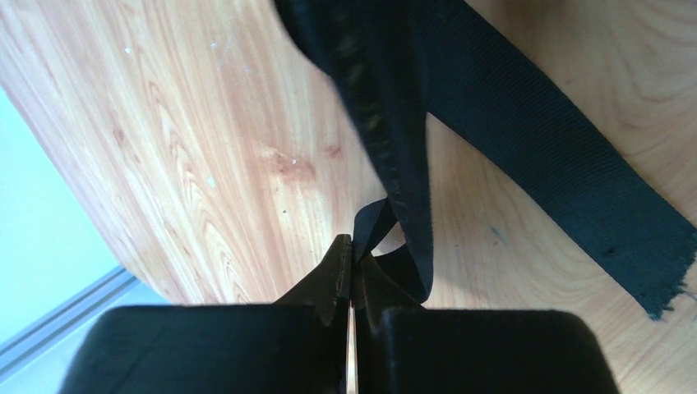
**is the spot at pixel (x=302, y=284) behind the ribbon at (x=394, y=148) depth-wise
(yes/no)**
No.

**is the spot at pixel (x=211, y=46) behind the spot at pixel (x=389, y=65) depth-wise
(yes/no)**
Yes.

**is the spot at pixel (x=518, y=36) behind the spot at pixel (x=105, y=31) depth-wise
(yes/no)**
No.

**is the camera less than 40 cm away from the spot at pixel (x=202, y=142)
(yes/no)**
Yes.

